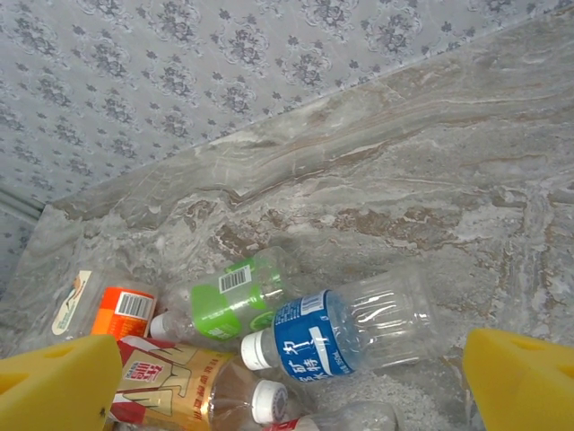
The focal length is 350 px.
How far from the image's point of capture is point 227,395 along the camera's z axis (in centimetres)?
26.9

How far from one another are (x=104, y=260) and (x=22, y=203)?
14.05 inches

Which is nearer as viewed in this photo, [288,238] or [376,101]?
[288,238]

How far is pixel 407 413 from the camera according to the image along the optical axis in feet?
0.837

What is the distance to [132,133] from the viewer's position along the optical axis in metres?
0.572

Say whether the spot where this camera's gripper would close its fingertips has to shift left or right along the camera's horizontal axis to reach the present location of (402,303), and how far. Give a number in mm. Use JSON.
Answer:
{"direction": "right", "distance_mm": 75}

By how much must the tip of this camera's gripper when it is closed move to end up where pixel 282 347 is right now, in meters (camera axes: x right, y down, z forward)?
(-0.005, 0.063, 0.167)

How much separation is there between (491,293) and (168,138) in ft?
1.671

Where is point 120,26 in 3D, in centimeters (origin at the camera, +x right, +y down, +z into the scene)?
(-20.4, -23.0, 42.2)

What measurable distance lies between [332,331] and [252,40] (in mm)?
362

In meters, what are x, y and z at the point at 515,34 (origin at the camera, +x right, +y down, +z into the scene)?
(0.250, -0.200, 0.382)

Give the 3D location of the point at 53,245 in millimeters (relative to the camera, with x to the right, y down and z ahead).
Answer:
(-419, 53, 620)

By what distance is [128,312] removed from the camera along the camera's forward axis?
37.3 centimetres

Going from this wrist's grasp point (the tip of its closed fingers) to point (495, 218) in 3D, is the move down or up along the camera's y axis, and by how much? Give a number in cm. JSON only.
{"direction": "up", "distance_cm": 3.3}

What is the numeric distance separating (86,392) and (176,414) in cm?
22.7

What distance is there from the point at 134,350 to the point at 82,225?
36.9cm

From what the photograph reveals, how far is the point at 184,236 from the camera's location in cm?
46.8

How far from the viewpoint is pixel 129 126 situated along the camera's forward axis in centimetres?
55.8

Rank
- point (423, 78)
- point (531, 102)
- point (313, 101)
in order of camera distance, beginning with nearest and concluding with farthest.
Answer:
point (531, 102) → point (423, 78) → point (313, 101)

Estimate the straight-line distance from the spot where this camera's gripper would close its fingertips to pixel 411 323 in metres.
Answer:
0.161

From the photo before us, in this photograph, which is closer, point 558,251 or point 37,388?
point 37,388

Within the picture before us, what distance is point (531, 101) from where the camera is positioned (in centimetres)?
33.3

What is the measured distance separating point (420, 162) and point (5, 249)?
2.583 feet

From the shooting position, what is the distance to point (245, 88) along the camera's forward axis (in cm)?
49.5

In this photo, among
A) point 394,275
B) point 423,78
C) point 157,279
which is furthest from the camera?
point 157,279

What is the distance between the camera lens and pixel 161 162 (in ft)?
1.923
